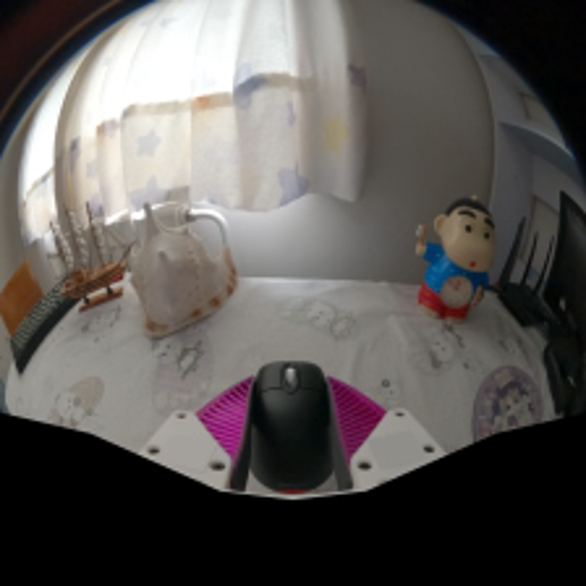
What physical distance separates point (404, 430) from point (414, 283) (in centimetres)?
73.7

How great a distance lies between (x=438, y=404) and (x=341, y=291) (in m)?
0.271

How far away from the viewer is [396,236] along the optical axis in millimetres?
633

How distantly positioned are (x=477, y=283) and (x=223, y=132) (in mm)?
600

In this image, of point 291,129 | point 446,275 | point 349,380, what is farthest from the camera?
point 291,129

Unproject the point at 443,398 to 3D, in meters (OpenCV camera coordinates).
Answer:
(0.207, 0.147, 0.237)

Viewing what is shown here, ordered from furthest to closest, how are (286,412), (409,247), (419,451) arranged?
(409,247)
(286,412)
(419,451)

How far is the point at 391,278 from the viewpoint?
71.0cm

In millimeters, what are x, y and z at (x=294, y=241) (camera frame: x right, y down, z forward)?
(3, -151, 678)

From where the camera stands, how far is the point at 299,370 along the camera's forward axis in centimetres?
13.2

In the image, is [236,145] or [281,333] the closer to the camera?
[281,333]

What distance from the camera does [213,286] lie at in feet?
1.240

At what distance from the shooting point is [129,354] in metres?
0.284

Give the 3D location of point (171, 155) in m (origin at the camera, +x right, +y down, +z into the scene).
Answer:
(-0.353, -0.395, 0.502)

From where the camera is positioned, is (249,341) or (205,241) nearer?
(249,341)

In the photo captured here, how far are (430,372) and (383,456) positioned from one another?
275 mm

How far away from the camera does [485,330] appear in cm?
33.0

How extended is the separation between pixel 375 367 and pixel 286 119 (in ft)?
1.617

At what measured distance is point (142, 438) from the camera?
18.4cm

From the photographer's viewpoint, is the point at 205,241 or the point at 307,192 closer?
the point at 307,192

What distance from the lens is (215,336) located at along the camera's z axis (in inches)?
13.20

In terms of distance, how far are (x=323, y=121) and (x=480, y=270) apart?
0.478m

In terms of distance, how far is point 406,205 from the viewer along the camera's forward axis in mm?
576
